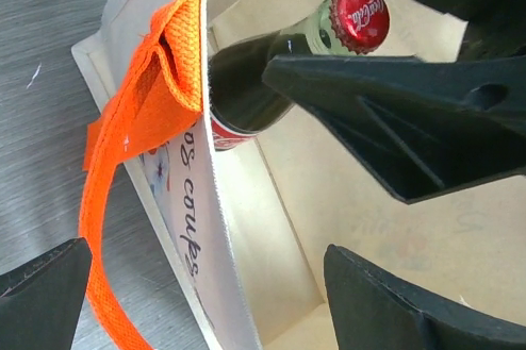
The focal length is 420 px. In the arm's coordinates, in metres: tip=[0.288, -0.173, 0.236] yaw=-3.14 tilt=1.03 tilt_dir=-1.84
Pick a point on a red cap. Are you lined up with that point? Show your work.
Red cap: at (359, 16)
Going straight down, the gripper lands at: (101, 243)
Error right in the picture: about 0.054 m
Error up in the picture: about 0.091 m
Picture right, in the arm's axes = (cos(yaw), sin(yaw)) = (cos(-3.14), sin(-3.14)) = (-1.000, -0.002)
Picture up, in the arm's axes = (-sin(yaw), cos(yaw)) = (0.002, -1.000)
Move = error right * picture right + error up * picture up = 0.054 * (-1.000, -0.002) + 0.091 * (0.002, -1.000) = (-0.054, -0.091) m
New position = tip + move = (0.288, -0.173) + (-0.054, -0.091) = (0.234, -0.264) m
Distance to move = sqrt((-0.054)^2 + (-0.091)^2) = 0.106 m
Lined up (within 0.02 m)? 0.106 >= 0.02, so no
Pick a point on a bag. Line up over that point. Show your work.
Bag: at (246, 218)
Going straight down, the gripper lands at: (101, 243)
Error right in the picture: about 0.139 m
Error up in the picture: about 0.026 m
Picture right, in the arm's axes = (cos(yaw), sin(yaw)) = (cos(-3.14), sin(-3.14)) = (-1.000, -0.002)
Picture up, in the arm's axes = (-sin(yaw), cos(yaw)) = (0.002, -1.000)
Move = error right * picture right + error up * picture up = 0.139 * (-1.000, -0.002) + 0.026 * (0.002, -1.000) = (-0.139, -0.026) m
New position = tip + move = (0.288, -0.173) + (-0.139, -0.026) = (0.149, -0.199) m
Distance to move = sqrt((-0.139)^2 + (-0.026)^2) = 0.141 m
Already lined up (within 0.02 m)? 0.141 >= 0.02, so no
